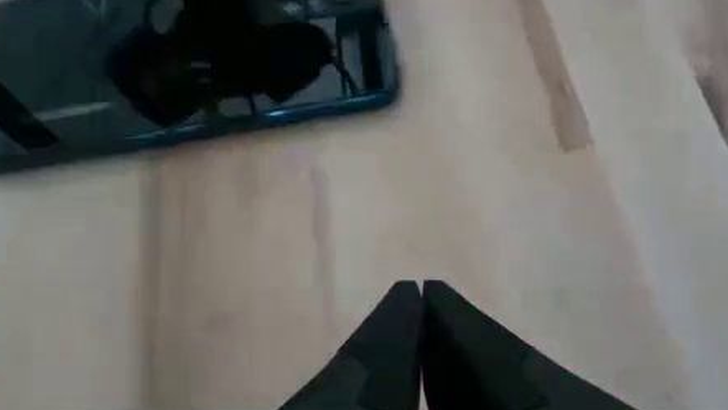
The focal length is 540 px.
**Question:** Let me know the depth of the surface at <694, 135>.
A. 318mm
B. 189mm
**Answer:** B

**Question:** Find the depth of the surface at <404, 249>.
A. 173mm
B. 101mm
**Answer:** A

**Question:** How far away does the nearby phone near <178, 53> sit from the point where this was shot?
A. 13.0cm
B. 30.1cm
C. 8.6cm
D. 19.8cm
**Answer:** D

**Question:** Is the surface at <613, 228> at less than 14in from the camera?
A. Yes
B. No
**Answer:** A

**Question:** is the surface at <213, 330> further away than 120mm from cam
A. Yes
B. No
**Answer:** A

